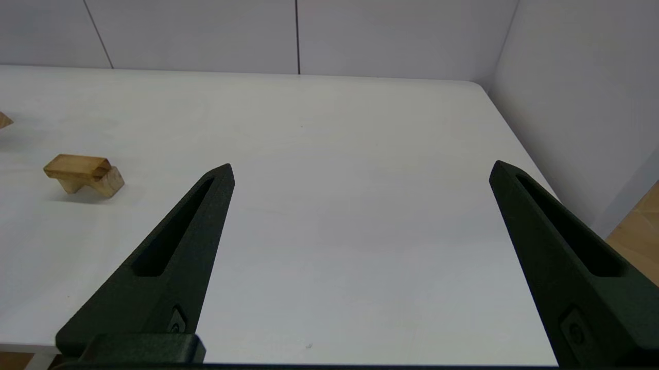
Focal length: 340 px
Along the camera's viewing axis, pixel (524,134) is five hundred forty-three millimetres out.
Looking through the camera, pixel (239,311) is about three hundred eight millimetres away.
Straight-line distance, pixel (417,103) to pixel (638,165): three hundred forty millimetres.
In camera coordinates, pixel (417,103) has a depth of six hundred eighteen millimetres.
